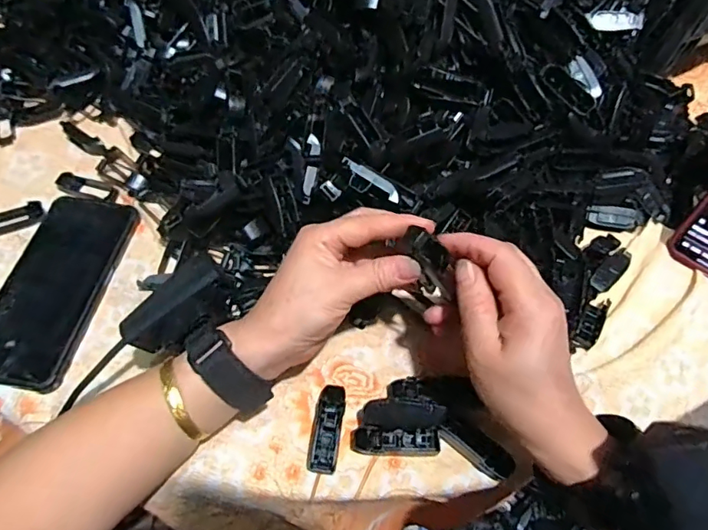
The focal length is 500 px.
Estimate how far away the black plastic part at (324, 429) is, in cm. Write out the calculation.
Opposite edges: (333, 384), (319, 474)
Physical size ≈ 6.2 cm
Size in the image = √((333 − 319)² + (474 − 384)²) = 91 px
Distance = focal length × physical size ÷ size in the image = 500 × 6.2 ÷ 91 = 34.1 cm
